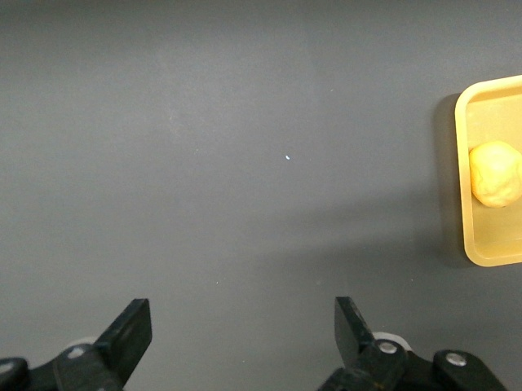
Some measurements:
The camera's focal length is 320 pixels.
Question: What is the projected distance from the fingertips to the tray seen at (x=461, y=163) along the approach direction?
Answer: 28.3 centimetres

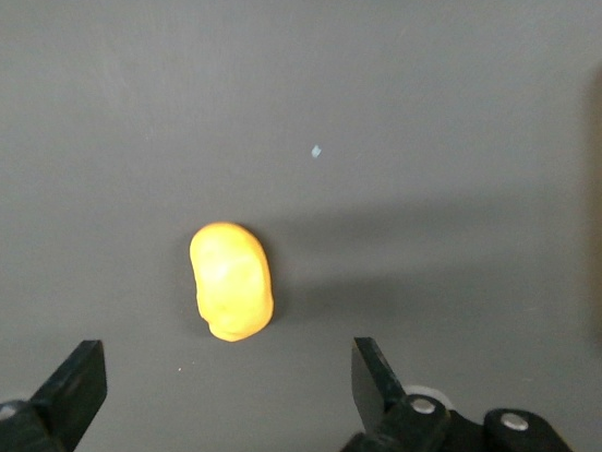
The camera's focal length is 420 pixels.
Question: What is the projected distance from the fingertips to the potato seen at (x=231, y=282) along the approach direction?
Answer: 14.2 centimetres

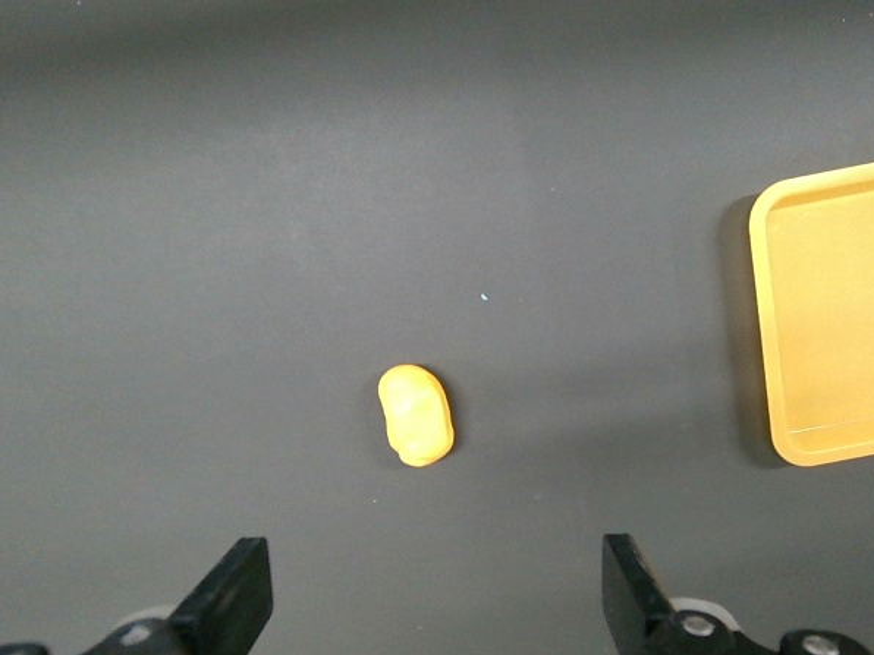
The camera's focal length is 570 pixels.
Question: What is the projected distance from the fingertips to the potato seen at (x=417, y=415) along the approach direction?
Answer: 32.9 centimetres

